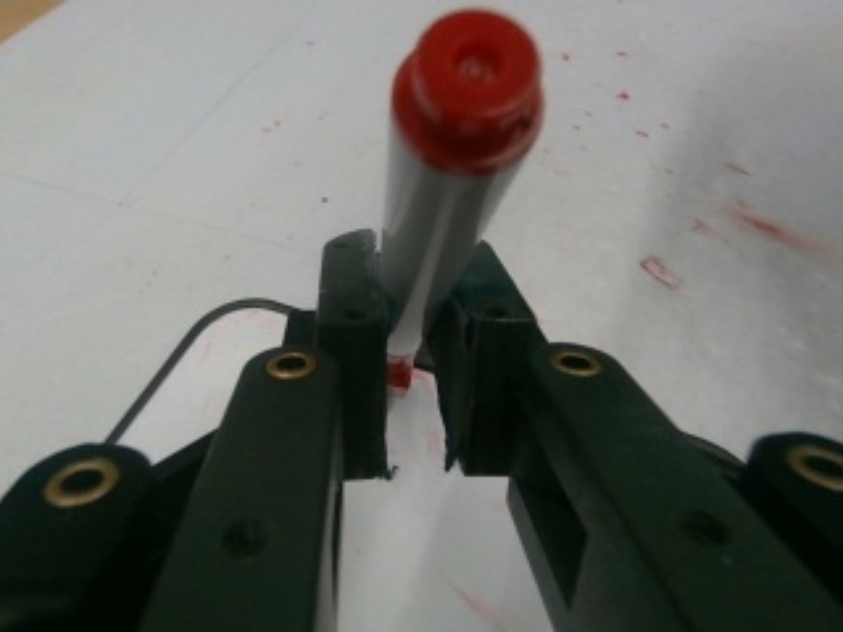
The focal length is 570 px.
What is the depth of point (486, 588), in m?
0.127
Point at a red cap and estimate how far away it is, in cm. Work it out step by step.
Position in the image: (467, 98)
Edges: (393, 92), (541, 92)
Size in the image = 541 - 393 = 148 px
Real size ≈ 1.4 cm
Depth = focal length × real size / size in the image = 570 × 1.4 / 148 = 5.4 cm
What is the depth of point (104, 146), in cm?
24.8
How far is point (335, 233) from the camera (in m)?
0.206
